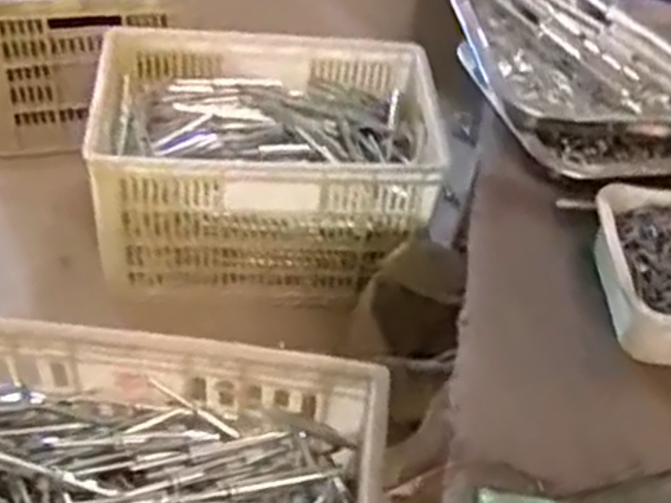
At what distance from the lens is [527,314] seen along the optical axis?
567 mm

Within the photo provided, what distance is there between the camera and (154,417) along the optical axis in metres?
0.89

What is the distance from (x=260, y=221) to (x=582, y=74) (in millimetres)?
603

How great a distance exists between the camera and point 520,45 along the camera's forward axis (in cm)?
71.0

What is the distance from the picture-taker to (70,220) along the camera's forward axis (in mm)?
1515

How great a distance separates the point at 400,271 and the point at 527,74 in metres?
0.52

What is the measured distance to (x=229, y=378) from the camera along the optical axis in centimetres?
87.3

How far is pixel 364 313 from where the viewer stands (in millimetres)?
1230

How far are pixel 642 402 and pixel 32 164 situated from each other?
1195 mm

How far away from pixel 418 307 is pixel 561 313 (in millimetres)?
638

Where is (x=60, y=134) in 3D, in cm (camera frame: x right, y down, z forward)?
(-43.5, -18.3, 145.2)

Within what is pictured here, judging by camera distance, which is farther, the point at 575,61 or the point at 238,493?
the point at 238,493

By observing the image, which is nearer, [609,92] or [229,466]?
[609,92]

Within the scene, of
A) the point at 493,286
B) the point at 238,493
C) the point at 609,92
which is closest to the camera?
the point at 493,286

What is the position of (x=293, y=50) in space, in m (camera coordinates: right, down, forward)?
(-0.061, -0.289, 1.344)

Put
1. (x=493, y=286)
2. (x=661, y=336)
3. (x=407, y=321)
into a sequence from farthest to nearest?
(x=407, y=321) > (x=493, y=286) > (x=661, y=336)

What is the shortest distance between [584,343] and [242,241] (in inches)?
29.11

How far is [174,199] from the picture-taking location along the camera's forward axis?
1.16 meters

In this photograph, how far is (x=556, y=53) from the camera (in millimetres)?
699

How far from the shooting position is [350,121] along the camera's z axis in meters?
1.37

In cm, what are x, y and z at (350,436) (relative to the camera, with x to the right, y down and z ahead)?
(1.5, 18.8, 90.4)

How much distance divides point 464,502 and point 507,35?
0.39m

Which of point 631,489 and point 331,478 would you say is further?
point 331,478
